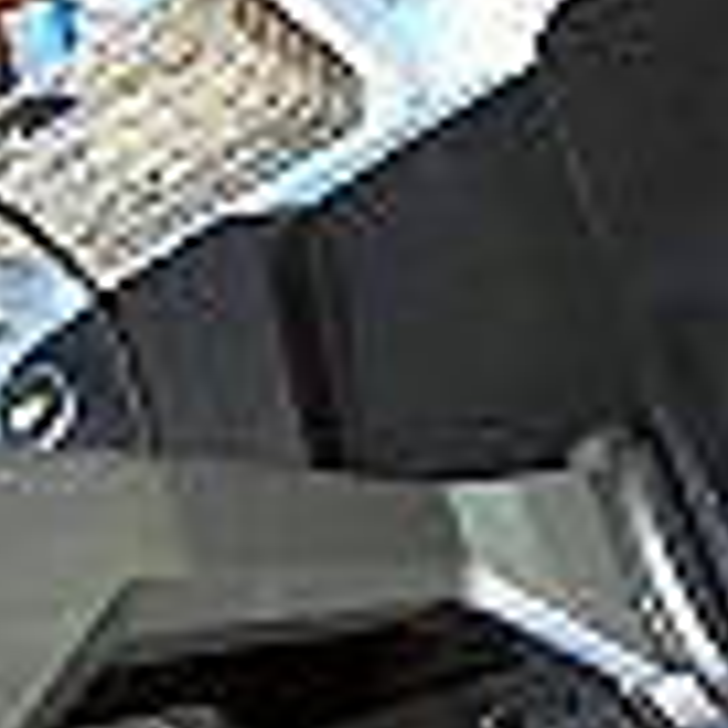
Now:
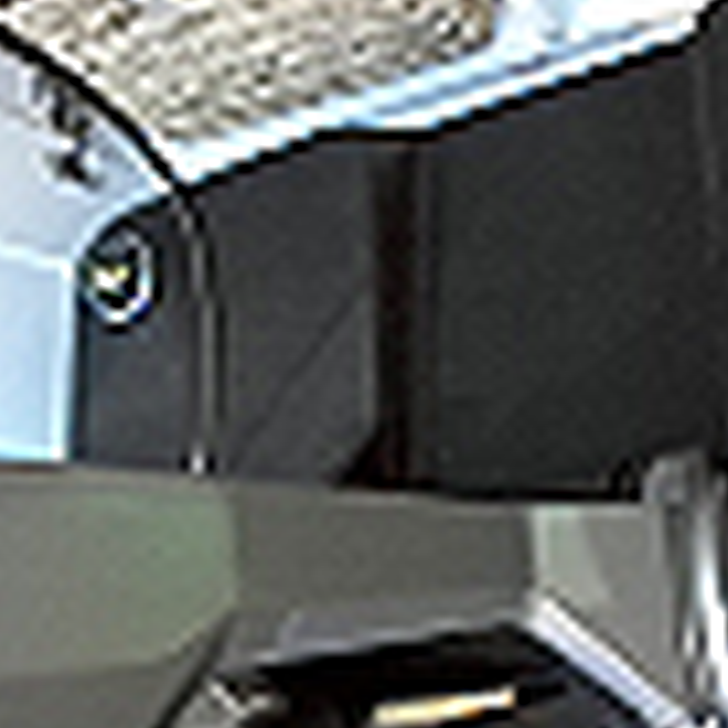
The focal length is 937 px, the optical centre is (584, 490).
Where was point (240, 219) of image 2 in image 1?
[151, 323]
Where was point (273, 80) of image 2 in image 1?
[158, 198]
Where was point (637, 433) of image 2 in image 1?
[564, 436]
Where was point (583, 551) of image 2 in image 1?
[512, 520]
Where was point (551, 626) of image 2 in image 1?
[491, 594]
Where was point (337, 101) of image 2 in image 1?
[221, 205]
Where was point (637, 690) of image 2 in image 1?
[594, 647]
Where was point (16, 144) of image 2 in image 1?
out of view
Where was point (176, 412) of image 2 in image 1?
hidden
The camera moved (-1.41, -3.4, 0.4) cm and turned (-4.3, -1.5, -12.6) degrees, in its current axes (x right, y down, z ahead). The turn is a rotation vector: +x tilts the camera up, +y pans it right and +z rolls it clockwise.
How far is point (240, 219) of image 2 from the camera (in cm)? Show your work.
Same point in image 1: (151, 323)
Lens distortion: small
Corrected for the turn = (151, 323) rotated by (4.3, 1.5, 12.6) degrees = (227, 163)
Shift in y = 163 − 219 = -56 px
Pixels from centre = 163 − 490 = -327 px
Depth = (focal length × move down − pixels from centre × move ahead) ÷ shift = (937 × (-3.4) − (-327) × 0.4) ÷ (-56) = (-3185.8 − (-130.8)) ÷ (-56) = -3055 ÷ (-56) = 54.6 cm
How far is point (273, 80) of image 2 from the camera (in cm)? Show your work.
Same point in image 1: (158, 198)
Lens distortion: small
Corrected for the turn = (158, 198) rotated by (4.3, 1.5, 12.6) degrees = (257, 37)
Shift in y = 37 − 80 = -43 px
Pixels from centre = 37 − 490 = -453 px
Depth = (focal length × move down − pixels from centre × move ahead) ÷ shift = (937 × (-3.4) − (-453) × 0.4) ÷ (-43) = (-3185.8 − (-181.2)) ÷ (-43) = -3004.6 ÷ (-43) = 69.9 cm
